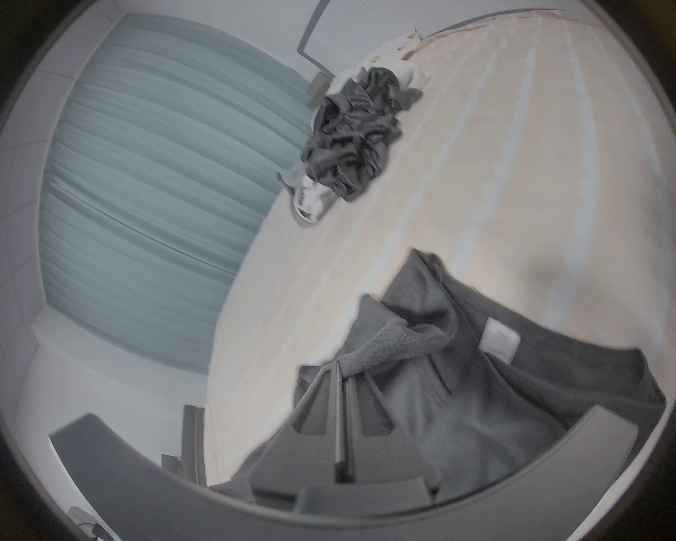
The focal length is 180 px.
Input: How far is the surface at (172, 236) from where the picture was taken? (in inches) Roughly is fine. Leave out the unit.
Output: 46
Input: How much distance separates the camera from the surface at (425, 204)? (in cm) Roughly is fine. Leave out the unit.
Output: 17
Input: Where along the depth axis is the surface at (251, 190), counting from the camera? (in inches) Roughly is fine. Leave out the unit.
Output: 51
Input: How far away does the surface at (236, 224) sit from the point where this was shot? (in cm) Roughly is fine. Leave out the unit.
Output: 135
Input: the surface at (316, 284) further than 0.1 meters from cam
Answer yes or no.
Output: Yes.
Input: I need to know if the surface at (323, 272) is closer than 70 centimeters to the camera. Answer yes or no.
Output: Yes.
